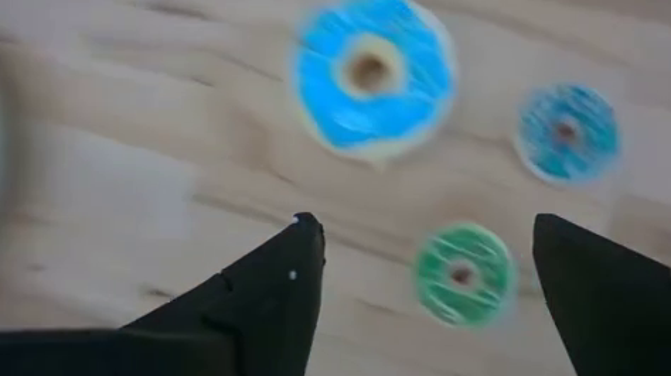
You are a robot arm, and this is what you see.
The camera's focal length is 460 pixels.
So between the tiny green donut @ (465, 276) and the tiny blue donut @ (374, 77), which one is the smaller item in reality? the tiny green donut
Down or up in the picture: which way must the tiny green donut @ (465, 276) go to end up at the tiny blue donut @ (374, 77)? up
